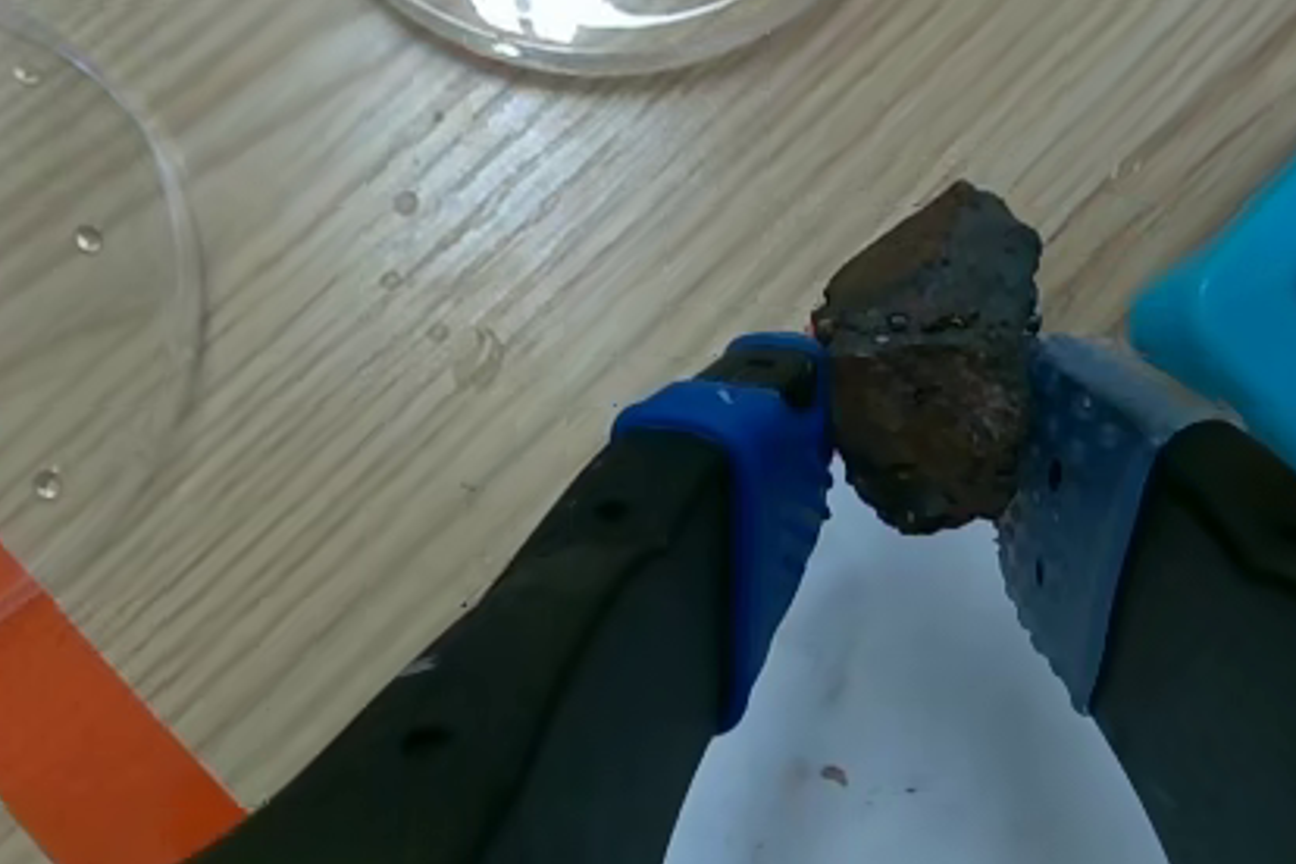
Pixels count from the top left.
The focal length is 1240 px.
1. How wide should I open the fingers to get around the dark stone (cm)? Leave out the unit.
2
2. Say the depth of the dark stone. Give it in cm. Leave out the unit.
11
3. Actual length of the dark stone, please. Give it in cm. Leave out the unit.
3
